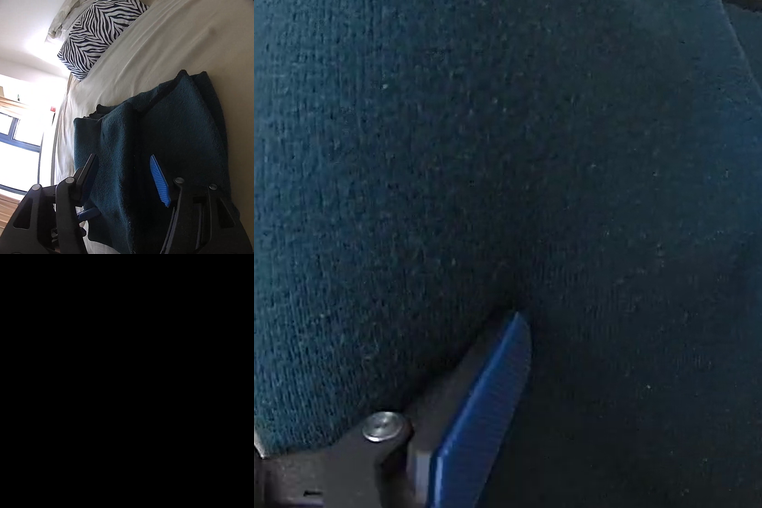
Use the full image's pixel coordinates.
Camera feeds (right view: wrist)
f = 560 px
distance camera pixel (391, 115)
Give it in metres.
~0.100 m.
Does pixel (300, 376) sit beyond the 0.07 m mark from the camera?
Yep.
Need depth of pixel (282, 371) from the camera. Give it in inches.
~3.6 in.
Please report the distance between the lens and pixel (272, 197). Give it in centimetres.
~9.5 cm.
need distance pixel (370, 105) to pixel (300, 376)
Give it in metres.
~0.049 m.
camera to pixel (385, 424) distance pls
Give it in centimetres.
~8.4 cm.
